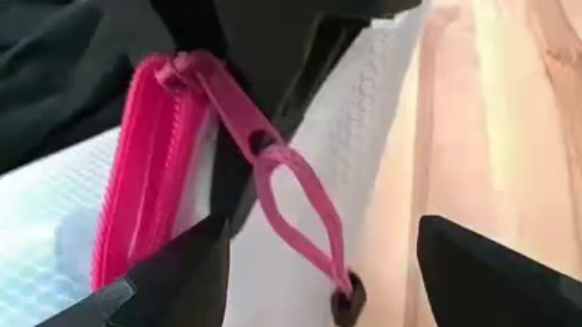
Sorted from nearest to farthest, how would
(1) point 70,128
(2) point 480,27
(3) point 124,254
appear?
(3) point 124,254, (1) point 70,128, (2) point 480,27

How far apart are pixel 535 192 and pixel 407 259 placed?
3.13 inches

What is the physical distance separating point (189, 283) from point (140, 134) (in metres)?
0.035

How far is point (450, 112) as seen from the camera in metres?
0.322

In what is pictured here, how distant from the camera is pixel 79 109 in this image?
10.89 inches

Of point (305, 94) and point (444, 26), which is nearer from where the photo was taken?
point (305, 94)

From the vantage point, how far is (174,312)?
0.223 feet

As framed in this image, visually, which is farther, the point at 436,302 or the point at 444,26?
the point at 444,26

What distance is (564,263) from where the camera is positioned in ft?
0.740

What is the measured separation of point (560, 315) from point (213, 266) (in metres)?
0.056

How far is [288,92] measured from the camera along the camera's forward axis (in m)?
0.102

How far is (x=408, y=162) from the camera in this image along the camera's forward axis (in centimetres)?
29.8

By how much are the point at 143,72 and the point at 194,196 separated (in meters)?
0.029

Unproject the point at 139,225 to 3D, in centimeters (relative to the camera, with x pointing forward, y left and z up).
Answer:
(9.6, 3.0, -1.2)

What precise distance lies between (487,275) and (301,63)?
0.167 ft

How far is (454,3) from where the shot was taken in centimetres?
42.7

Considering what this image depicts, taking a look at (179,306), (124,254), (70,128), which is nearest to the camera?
(179,306)

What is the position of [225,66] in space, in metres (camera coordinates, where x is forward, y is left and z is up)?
(0.102, 0.014, 0.021)

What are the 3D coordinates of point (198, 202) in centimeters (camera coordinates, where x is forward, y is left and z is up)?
(11.0, 2.1, -0.9)

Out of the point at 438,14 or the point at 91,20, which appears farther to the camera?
the point at 438,14

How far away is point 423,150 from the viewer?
302mm

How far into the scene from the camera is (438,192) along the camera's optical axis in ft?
0.902

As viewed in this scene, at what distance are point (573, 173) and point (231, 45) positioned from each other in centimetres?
23.5
